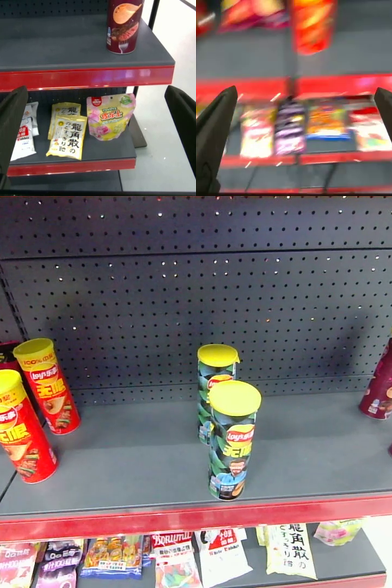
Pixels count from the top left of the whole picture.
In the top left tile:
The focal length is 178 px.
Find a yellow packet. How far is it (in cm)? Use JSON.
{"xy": [67, 135], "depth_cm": 73.1}
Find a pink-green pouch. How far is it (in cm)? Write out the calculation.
Position in the image: (112, 115)
Opposite edges: (87, 119), (132, 115)
Size in the image = sqrt((132 - 87)**2 + (119 - 115)**2) = 45 px
True size ~ 17.9 cm
Depth = focal length * true size / size in the image = 178 * 17.9 / 45 = 70.8 cm
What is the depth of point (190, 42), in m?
2.34
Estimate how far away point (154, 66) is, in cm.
36.6
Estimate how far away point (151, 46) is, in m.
0.42
